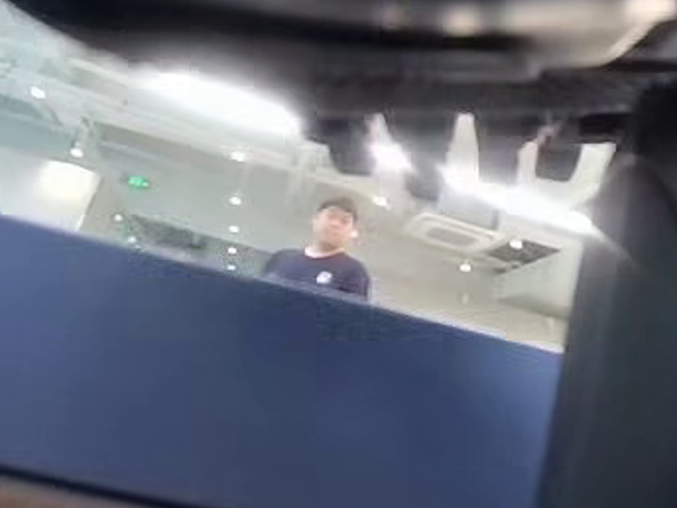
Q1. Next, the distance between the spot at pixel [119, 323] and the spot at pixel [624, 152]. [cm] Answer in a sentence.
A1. It's about 8.1 cm.

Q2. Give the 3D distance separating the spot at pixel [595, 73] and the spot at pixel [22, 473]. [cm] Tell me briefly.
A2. About 9.5 cm, straight-line.

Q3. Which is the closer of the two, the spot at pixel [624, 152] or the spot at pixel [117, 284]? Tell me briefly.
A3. The spot at pixel [624, 152], it seems.

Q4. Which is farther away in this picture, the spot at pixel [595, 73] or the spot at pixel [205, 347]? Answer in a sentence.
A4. The spot at pixel [205, 347] sits farther back.

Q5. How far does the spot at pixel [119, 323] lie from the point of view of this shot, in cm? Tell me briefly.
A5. Roughly 10.3 cm from the viewpoint.

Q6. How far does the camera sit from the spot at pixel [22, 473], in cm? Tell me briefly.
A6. Depth: 9.7 cm.

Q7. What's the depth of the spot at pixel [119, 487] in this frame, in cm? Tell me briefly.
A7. Somewhere near 9.7 cm.

